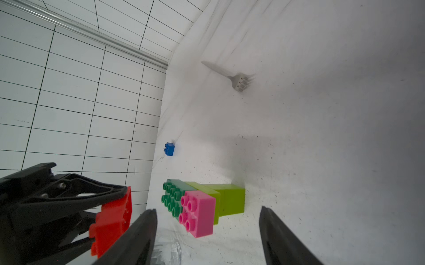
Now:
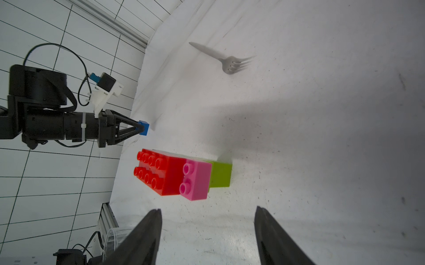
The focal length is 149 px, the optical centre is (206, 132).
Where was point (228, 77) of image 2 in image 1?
[238, 94]
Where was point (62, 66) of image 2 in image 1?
[101, 98]
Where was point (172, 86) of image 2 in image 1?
[190, 104]
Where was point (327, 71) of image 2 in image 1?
[341, 83]
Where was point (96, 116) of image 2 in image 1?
moved
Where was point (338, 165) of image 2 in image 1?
[364, 194]
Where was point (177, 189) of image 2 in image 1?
moved
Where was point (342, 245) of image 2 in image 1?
out of view
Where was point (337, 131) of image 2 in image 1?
[359, 153]
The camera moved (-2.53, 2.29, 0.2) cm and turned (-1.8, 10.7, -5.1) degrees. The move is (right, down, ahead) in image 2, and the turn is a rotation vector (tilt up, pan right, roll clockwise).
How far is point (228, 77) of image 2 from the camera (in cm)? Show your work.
Same point in image 1: (238, 94)
Lens distortion: small
With the camera's turn undone = (238, 94) rotated by (1.8, -10.7, 5.1) degrees = (213, 92)
Shift in x = 213 - 228 = -15 px
Pixels from centre = 213 - 206 = 7 px
Depth = (focal length * move right - pixels from centre * move ahead) / shift = (149 * (-2.53) - 7 * 0.2) / (-15) = (-376.97 - 1.4) / (-15) = -378.37 / (-15) = 25.2 cm
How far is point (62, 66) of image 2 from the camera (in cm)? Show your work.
Same point in image 1: (101, 98)
Lens distortion: small
With the camera's turn undone = (101, 98) rotated by (1.8, -10.7, 5.1) degrees = (56, 74)
Shift in y = 74 - 66 = 8 px, too small to triangulate
Depth by eye: about 54.2 cm
